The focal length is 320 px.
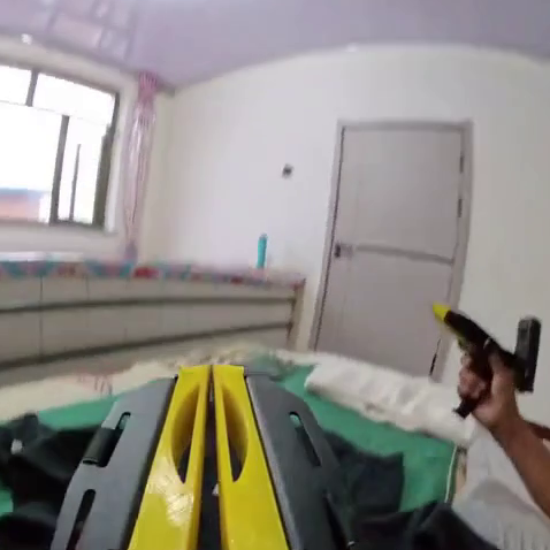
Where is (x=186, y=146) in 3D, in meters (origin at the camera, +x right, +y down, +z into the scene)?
(-1.071, -1.725, 4.105)

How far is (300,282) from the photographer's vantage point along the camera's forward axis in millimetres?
3277

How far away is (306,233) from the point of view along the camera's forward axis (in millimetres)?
3297

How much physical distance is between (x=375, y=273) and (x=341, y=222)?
578mm

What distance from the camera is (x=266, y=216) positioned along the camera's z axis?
3.509 metres

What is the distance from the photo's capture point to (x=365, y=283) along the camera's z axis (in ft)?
9.762

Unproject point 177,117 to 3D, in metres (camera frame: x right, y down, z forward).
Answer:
(-1.231, -2.248, 4.254)

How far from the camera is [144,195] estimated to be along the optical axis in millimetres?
3879

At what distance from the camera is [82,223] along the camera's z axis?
338.0 centimetres

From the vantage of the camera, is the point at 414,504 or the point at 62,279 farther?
the point at 62,279

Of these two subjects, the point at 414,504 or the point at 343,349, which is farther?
the point at 343,349

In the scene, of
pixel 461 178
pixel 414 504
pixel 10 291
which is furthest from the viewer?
pixel 461 178

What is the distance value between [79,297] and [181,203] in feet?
9.382

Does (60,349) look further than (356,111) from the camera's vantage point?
No

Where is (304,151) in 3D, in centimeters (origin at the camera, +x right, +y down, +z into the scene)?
(32.3, -128.7, 335.6)

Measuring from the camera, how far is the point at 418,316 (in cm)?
269.5

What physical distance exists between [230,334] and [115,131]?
3.123m

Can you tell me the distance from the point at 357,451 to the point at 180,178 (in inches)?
159.84

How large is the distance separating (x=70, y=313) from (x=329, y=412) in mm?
1290

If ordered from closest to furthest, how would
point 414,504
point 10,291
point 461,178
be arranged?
1. point 414,504
2. point 10,291
3. point 461,178

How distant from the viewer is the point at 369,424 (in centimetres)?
89.4

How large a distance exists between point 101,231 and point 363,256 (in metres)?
2.918

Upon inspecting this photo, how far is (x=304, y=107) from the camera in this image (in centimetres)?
339.4
